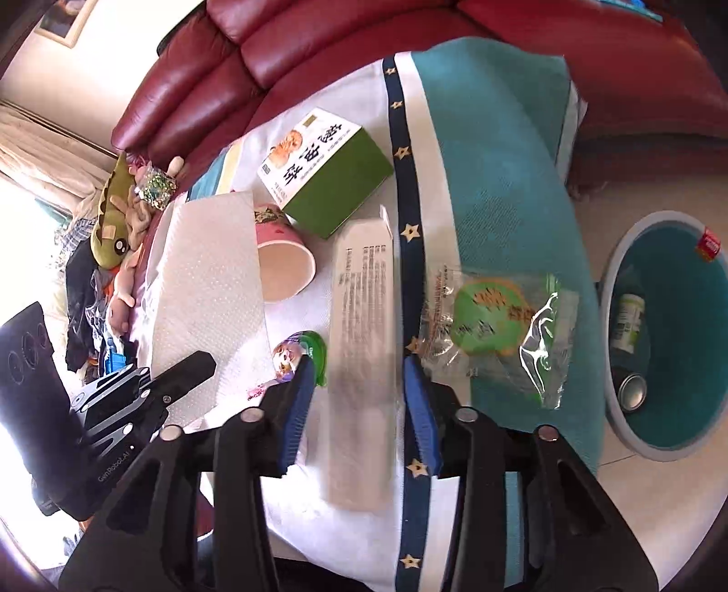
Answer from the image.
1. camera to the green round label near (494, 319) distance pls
13.9 centimetres
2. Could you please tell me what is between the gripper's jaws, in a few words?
A long white box
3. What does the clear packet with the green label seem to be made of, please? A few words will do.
Clear, thin plastic
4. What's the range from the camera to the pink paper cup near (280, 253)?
24.5 centimetres
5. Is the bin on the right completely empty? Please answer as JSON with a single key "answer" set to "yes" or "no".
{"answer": "no"}
